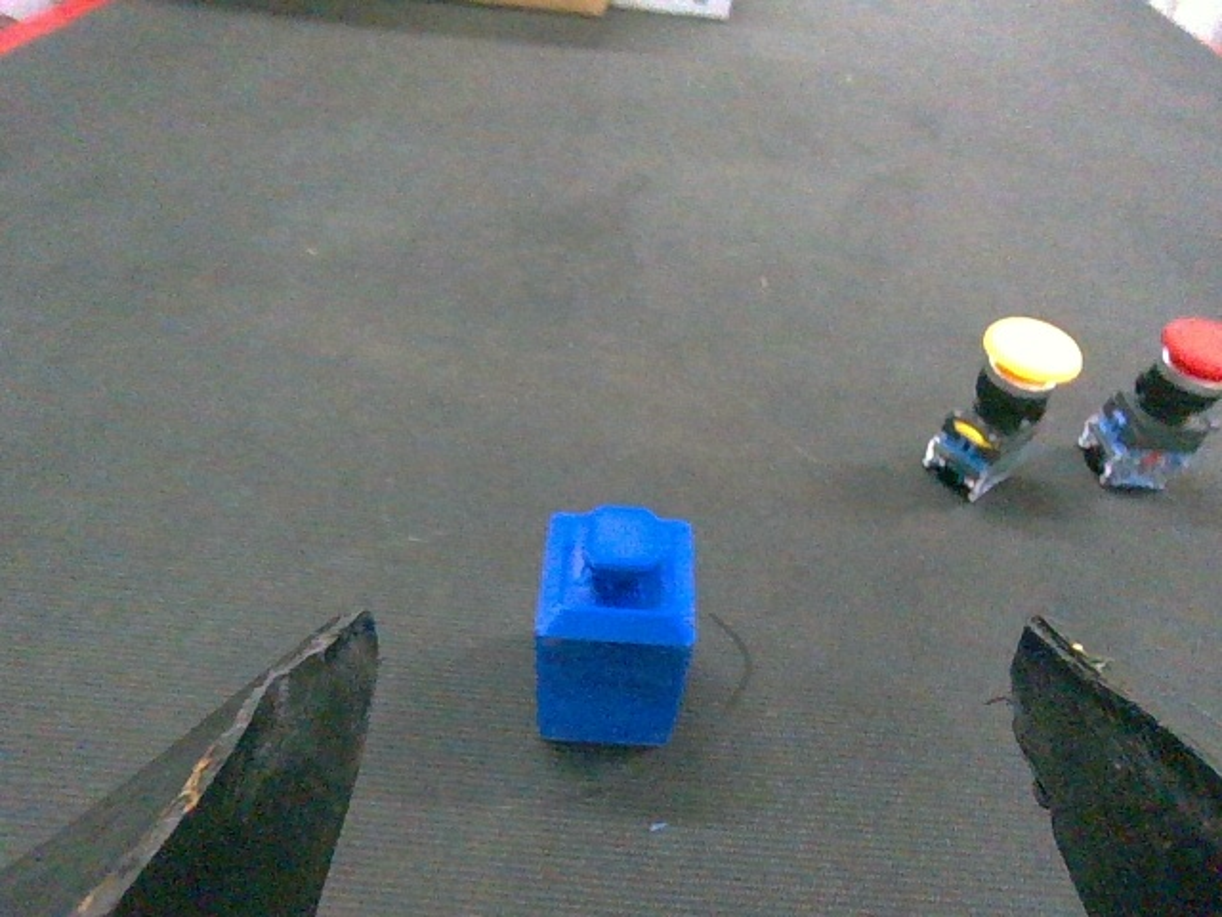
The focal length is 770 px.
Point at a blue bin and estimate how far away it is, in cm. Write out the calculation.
Location: (617, 591)
Endpoints: (535, 625), (695, 625)
Size in the image = 695 - 535 = 160 px
Actual size ~ 4.5 cm
Depth = focal length * actual size / size in the image = 770 * 4.5 / 160 = 21.7 cm
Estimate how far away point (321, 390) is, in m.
0.387
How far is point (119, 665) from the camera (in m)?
0.274
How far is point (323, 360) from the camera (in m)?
0.406
